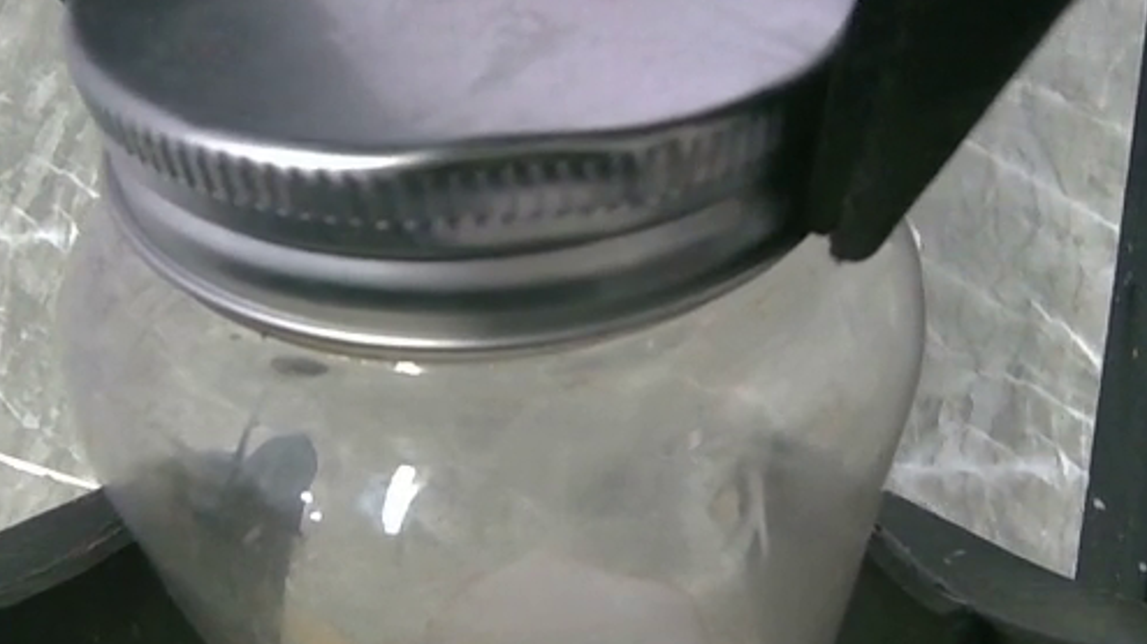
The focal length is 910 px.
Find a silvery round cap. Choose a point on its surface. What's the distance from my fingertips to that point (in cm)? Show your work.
Where the fingertips would meet: pixel (528, 431), depth ≈ 14.9 cm
Silvery round cap: pixel (432, 96), depth ≈ 5.0 cm
Ahead = object depth - fingertip depth = 5.0 - 14.9 = -9.9 cm
Right of the fingertips ≈ -0.1 cm
Down from the fingertips ≈ -3.0 cm
Total distance = sqrt(ahead^2 + right^2 + down^2) = sqrt((-9.9)^2 + (-0.1)^2 + (-3.0)^2) = 10.3 cm
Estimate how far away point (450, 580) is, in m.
0.065
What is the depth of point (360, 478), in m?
0.062
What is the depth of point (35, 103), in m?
0.402
